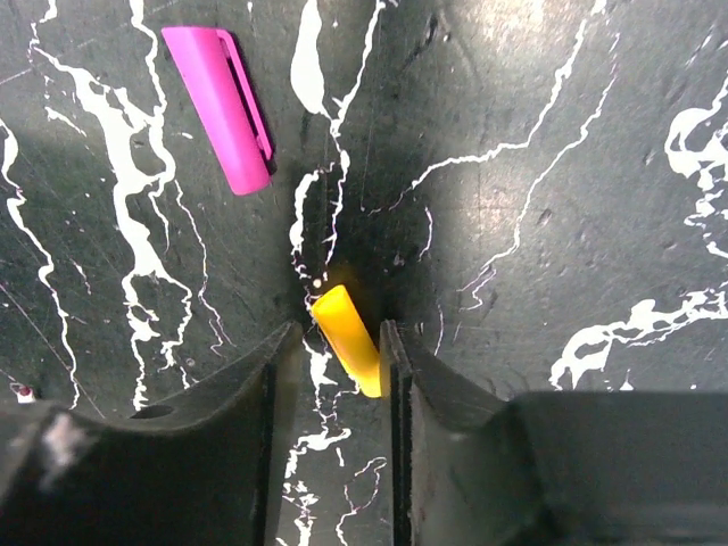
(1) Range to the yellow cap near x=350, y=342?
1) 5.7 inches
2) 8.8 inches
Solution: 1)
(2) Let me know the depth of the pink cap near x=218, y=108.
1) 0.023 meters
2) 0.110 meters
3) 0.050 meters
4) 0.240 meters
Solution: 2)
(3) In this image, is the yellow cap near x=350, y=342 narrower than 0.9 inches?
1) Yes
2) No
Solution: 1)
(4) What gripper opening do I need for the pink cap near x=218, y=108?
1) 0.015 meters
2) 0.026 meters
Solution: 1)
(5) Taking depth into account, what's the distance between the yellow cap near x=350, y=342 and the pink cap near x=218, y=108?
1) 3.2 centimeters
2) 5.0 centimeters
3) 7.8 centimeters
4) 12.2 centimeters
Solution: 3)
